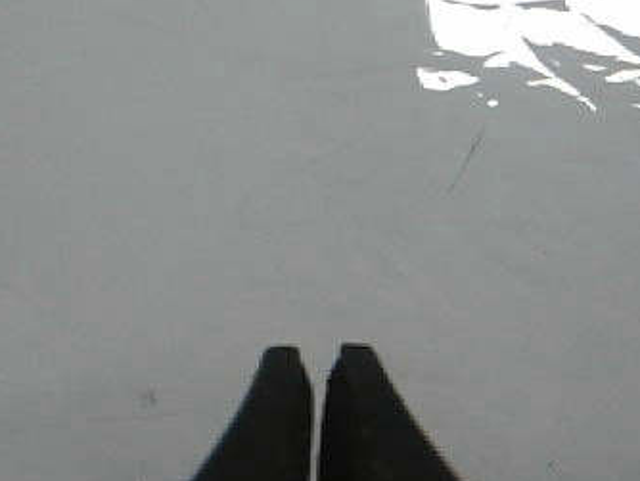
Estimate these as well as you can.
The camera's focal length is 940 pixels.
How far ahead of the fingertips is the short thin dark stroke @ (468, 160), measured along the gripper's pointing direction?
98 mm

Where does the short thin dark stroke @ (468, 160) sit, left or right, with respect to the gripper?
Right

